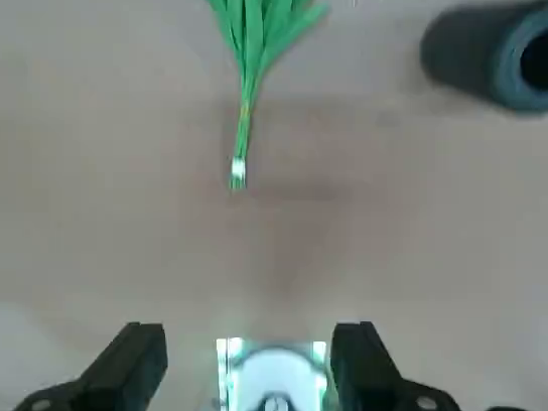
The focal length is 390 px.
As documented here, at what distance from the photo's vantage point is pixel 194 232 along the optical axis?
0.63 m

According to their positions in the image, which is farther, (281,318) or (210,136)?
(281,318)

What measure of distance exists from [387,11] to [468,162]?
0.24 metres

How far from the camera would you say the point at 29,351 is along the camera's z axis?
30.59 inches

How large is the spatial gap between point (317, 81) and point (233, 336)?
0.49m

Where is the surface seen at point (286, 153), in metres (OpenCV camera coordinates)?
(0.018, -0.075, 0.566)

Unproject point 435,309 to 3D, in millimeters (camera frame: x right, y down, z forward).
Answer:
(290, 187, 692)

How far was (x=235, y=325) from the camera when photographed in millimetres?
726

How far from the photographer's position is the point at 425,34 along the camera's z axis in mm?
487

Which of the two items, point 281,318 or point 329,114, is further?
point 281,318

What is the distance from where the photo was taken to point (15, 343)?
30.22 inches

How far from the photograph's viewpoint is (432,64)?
0.50m

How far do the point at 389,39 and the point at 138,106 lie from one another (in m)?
0.34

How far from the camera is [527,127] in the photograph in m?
0.53

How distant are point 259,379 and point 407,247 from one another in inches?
13.58

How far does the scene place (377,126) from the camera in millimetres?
542

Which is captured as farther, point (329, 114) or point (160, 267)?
point (160, 267)

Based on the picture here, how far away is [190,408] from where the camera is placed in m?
0.84

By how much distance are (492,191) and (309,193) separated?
0.901 feet

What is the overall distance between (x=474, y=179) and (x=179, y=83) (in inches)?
17.56

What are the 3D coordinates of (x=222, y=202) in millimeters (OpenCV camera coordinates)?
(-81, -4, 607)
